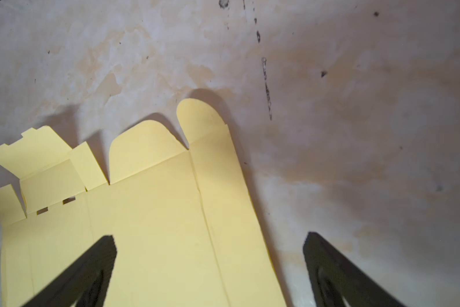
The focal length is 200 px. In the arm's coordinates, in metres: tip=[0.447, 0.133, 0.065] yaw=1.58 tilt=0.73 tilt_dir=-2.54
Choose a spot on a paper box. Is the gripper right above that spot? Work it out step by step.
Paper box: pixel (151, 223)
Where the gripper would land: (237, 219)
Offset right in the picture ≈ -0.081 m
Offset up in the picture ≈ -0.012 m
Picture right, in the arm's axes = (cos(yaw), sin(yaw)) = (cos(1.58), sin(1.58)) = (-0.009, 1.000)
Picture up, in the arm's axes = (-sin(yaw), cos(yaw)) = (-1.000, -0.009)
Move = offset right * picture right + offset up * picture up = -0.081 * (-0.009, 1.000) + (-0.012) * (-1.000, -0.009) = (0.013, -0.081) m
New position = tip + move = (0.447, 0.133) + (0.013, -0.081) = (0.460, 0.052) m
Length of the move = sqrt(0.013^2 + (-0.081)^2) = 0.082 m
Lined up (within 0.02 m)? 0.082 >= 0.02, so no
